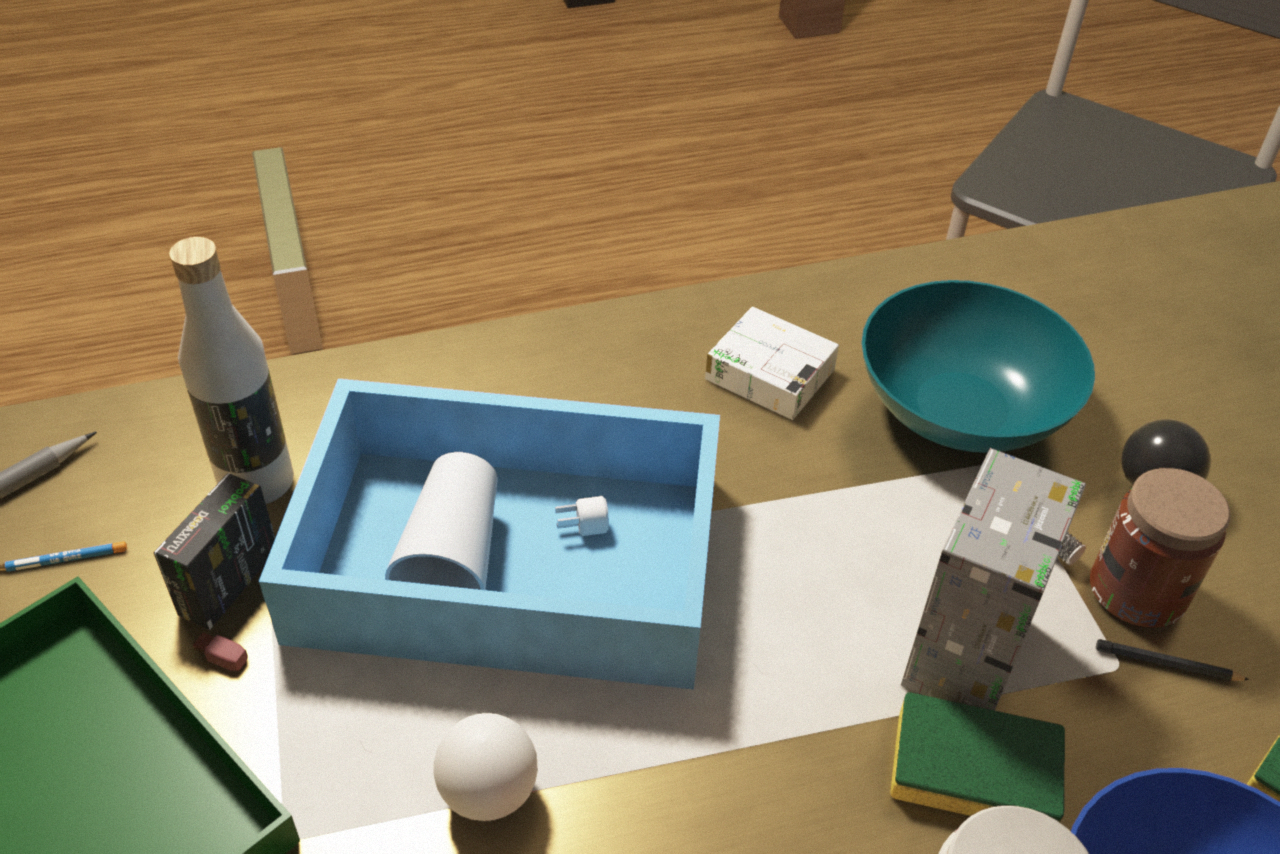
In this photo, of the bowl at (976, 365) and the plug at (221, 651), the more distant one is the bowl.
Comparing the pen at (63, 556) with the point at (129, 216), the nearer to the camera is the pen at (63, 556).
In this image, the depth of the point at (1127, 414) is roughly 1.124 m.
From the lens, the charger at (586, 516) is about 0.989 m away.
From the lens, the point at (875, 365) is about 1.110 m away.
